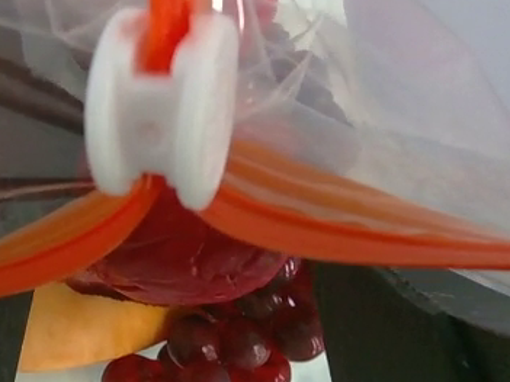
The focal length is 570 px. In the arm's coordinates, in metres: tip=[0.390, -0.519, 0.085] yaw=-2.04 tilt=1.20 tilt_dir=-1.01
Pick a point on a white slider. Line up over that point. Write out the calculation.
White slider: at (151, 125)
Spot straight below the gripper: (25, 202)
Gap right in the picture ≈ -0.054 m (measured in the arm's xy plane; from this camera angle, the point appears right of the landing spot)
Gap up in the picture ≈ 0.018 m
Picture right, in the arm's axes = (cos(yaw), sin(yaw)) = (cos(-2.04), sin(-2.04)) = (-0.452, -0.892)
Picture up, in the arm's axes = (-sin(yaw), cos(yaw)) = (0.892, -0.452)
Move = gap right × picture right + gap up × picture up = -0.054 × (-0.452, -0.892) + 0.018 × (0.892, -0.452) = (0.040, 0.040) m
New position = tip + move = (0.390, -0.519) + (0.040, 0.040) = (0.430, -0.479) m
Length of the move = √(0.040² + 0.040²) = 0.057 m
Lined up before moving (within 0.02 m)? 0.057 ≥ 0.02, so no
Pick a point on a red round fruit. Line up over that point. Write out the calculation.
Red round fruit: at (132, 376)
Spot straight below the gripper: (25, 202)
Gap right in the picture ≈ 0.030 m
Gap up in the picture ≈ -0.061 m
Picture right, in the arm's axes = (cos(yaw), sin(yaw)) = (cos(-2.04), sin(-2.04)) = (-0.452, -0.892)
Picture up, in the arm's axes = (-sin(yaw), cos(yaw)) = (0.892, -0.452)
Move = gap right × picture right + gap up × picture up = 0.030 × (-0.452, -0.892) + (-0.061) × (0.892, -0.452) = (-0.068, 0.001) m
New position = tip + move = (0.390, -0.519) + (-0.068, 0.001) = (0.322, -0.518) m
Length of the move = √((-0.068)² + 0.001²) = 0.068 m
Lined up before moving (within 0.02 m)? 0.068 ≥ 0.02, so no
